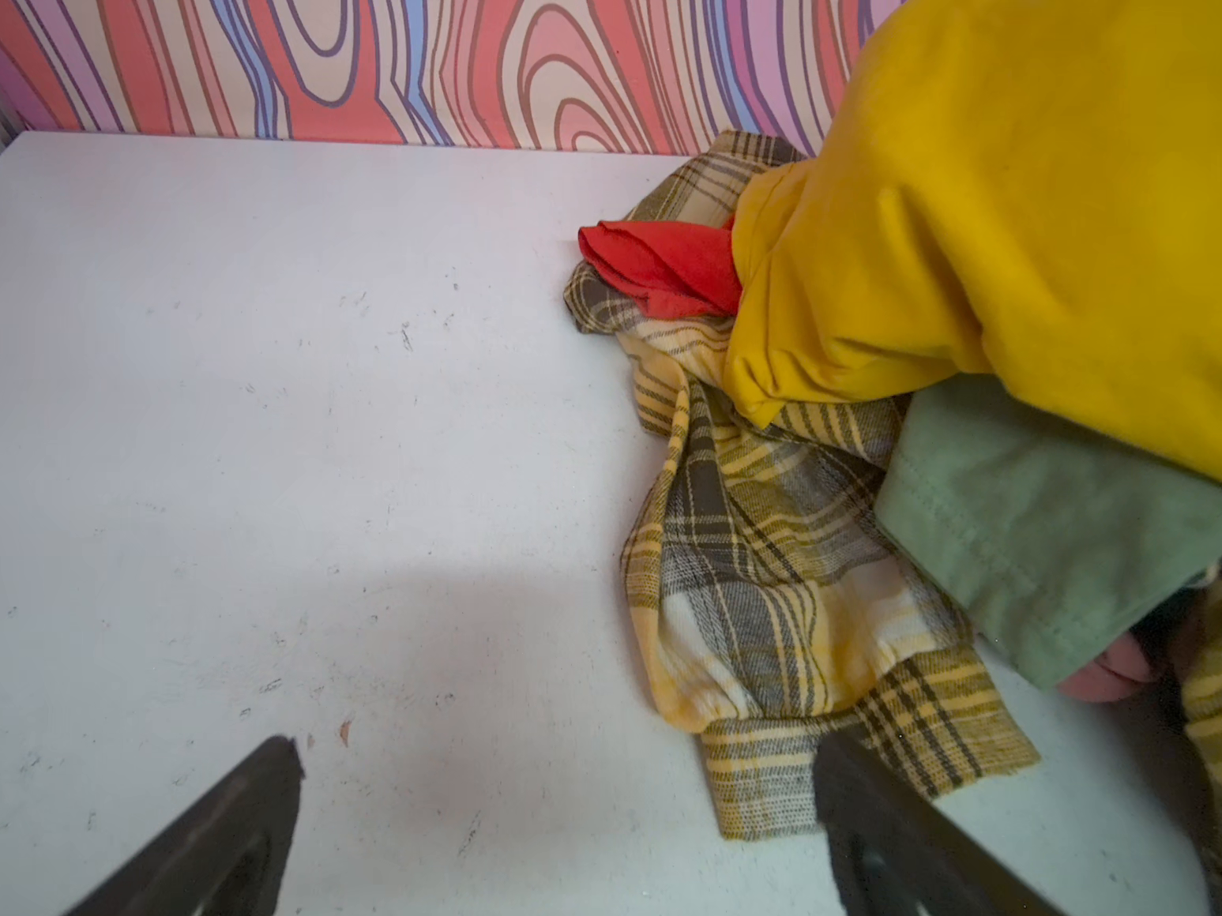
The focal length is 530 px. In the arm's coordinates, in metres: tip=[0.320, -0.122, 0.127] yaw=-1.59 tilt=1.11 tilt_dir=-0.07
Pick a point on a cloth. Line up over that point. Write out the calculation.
Cloth: at (760, 557)
Spot straight below the gripper: (517, 833)
Offset right in the picture ≈ 0.104 m
Offset up in the picture ≈ 0.094 m
Picture right, in the arm's axes = (cos(yaw), sin(yaw)) = (cos(-1.59), sin(-1.59)) = (-0.019, -1.000)
Picture up, in the arm's axes = (-sin(yaw), cos(yaw)) = (1.000, -0.019)
Move = offset right × picture right + offset up × picture up = 0.104 × (-0.019, -1.000) + 0.094 × (1.000, -0.019) = (0.092, -0.106) m
Goal = tip + move = (0.320, -0.122) + (0.092, -0.106) = (0.412, -0.228) m
Distance to move = √(0.092² + (-0.106)²) = 0.140 m
Lined up to begin with (within 0.02 m)? 0.140 ≥ 0.02, so no
